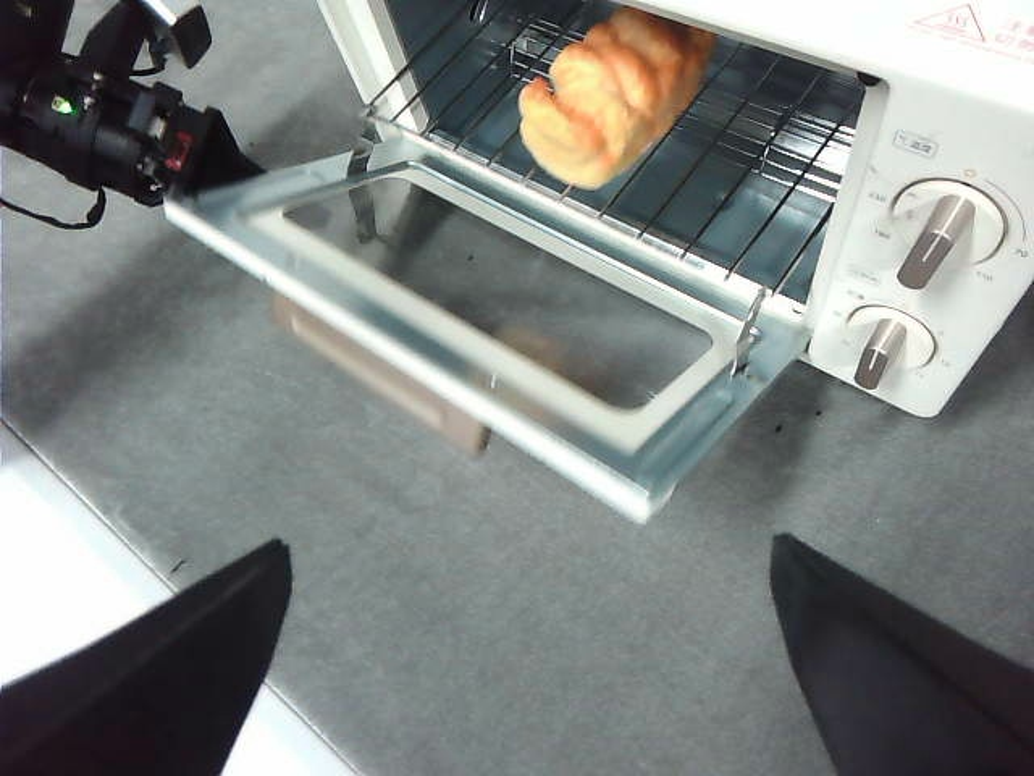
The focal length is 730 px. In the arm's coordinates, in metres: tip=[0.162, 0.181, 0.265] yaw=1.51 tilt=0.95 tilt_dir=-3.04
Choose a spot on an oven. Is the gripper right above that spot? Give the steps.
Oven: pixel (777, 209)
Going straight down, the gripper lands at: (647, 738)
Gap right in the picture ≈ 0.099 m
Gap up in the picture ≈ 0.271 m
Picture right, in the arm's axes = (cos(yaw), sin(yaw)) = (cos(1.51), sin(1.51)) = (0.061, 0.998)
Picture up, in the arm's axes = (-sin(yaw), cos(yaw)) = (-0.998, 0.061)
Move = gap right · picture right + gap up · picture up = 0.099 · (0.061, 0.998) + 0.271 · (-0.998, 0.061) = (-0.264, 0.115) m
New position = tip + move = (0.162, 0.181) + (-0.264, 0.115) = (-0.102, 0.296) m
Distance to move = √((-0.264)² + 0.115²) = 0.288 m
Lined up (within 0.02 m)? 0.288 ≥ 0.02, so no
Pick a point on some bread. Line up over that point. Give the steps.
Bread: pixel (626, 81)
Going straight down, the gripper lands at: (647, 738)
Gap right in the picture ≈ 0.022 m (as if seen from straight overhead; perspective puts the point's pixel left of the landing spot)
Gap up in the picture ≈ 0.250 m
Picture right, in the arm's axes = (cos(yaw), sin(yaw)) = (cos(1.51), sin(1.51)) = (0.061, 0.998)
Picture up, in the arm's axes = (-sin(yaw), cos(yaw)) = (-0.998, 0.061)
Move = gap right · picture right + gap up · picture up = 0.022 · (0.061, 0.998) + 0.250 · (-0.998, 0.061) = (-0.248, 0.037) m
New position = tip + move = (0.162, 0.181) + (-0.248, 0.037) = (-0.086, 0.218) m
Distance to move = √((-0.248)² + 0.037²) = 0.251 m
Already lined up (within 0.02 m)? 0.251 ≥ 0.02, so no
